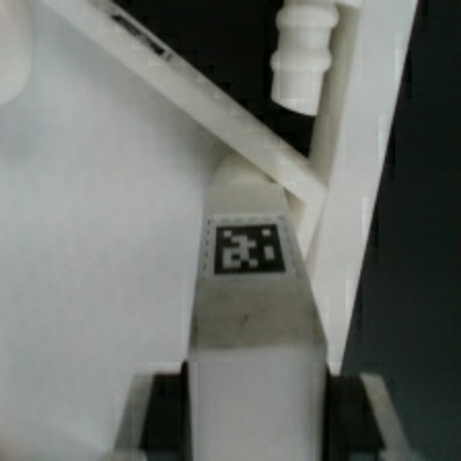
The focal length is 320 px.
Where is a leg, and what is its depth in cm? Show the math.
Location: (256, 309)
Endpoints: (194, 307), (315, 307)
Size in pixels = 315 - 194 = 121 px
Actual size: about 2.7 cm
Depth = focal length * actual size / size in pixels = 320 * 2.7 / 121 = 7.1 cm
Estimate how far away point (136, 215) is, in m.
0.16
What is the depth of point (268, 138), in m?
0.13
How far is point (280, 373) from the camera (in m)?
0.07
